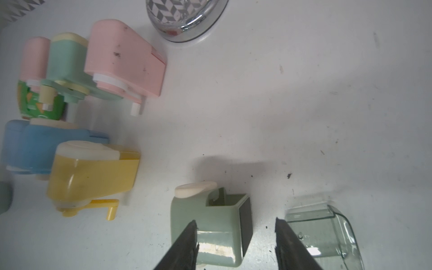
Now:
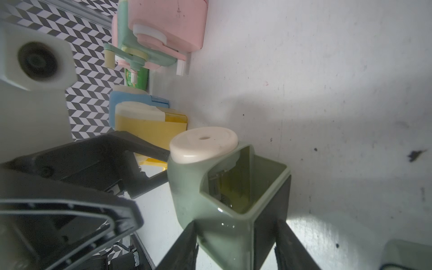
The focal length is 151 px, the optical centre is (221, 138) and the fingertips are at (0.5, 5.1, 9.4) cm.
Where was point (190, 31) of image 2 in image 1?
[152, 84]
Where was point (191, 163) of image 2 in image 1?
[192, 196]
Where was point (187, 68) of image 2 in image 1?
[141, 109]
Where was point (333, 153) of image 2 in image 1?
[260, 177]
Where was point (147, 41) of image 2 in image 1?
[110, 89]
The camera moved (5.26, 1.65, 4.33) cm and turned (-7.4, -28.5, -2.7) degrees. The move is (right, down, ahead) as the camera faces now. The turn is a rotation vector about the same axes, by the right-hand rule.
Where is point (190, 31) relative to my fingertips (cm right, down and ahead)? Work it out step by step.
Same point in image 1: (152, 84)
Lens distortion: small
Corrected for the turn = (152, 84) rotated by (7.4, 28.5, 2.7) degrees = (233, 65)
Disparity in x = 233 − 190 = 43 px
Pixels from centre = 233 − 221 = 12 px
Depth = (focal length × move right − pixels from centre × move ahead) ÷ disparity = (151 × 5.26 − 12 × 4.33) ÷ 43 = (794.26 − 51.96) ÷ 43 = 742.3 ÷ 43 = 17.3 cm
Right of the camera ≈ -3.6 cm
Down from the camera ≈ -11.5 cm
From the fingertips = (right, down, depth) − fingertips = (-3.6, -11.5, 17.3) − (0.5, 5.1, 9.4) = (-4.1, -16.6, 7.9) cm
Is that point where the fingertips would close? no
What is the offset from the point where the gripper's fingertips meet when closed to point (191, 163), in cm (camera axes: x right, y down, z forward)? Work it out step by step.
Same point in image 1: (192, 196)
Lens distortion: small
Corrected for the turn = (192, 196) rotated by (7.4, 28.5, 2.7) degrees = (266, 176)
Disparity in x = 266 − 191 = 75 px
Pixels from centre = 266 − 221 = 45 px
Depth = (focal length × move right − pixels from centre × move ahead) ÷ disparity = (151 × 5.26 − 45 × 4.33) ÷ 75 = (794.26 − 194.85) ÷ 75 = 599.41 ÷ 75 = 8.0 cm
Right of the camera = (x − centre x) × depth ÷ focal length = (191 − 221) × 8.0 ÷ 151 = -1.6 cm
Down from the camera = (y − centre y) × depth ÷ focal length = (163 − 138) × 8.0 ÷ 151 = 1.3 cm
From the fingertips = (right, down, depth) − fingertips = (-1.6, 1.3, 8.0) − (0.5, 5.1, 9.4) = (-2.1, -3.8, -1.4) cm
Is that point where the fingertips would close? no
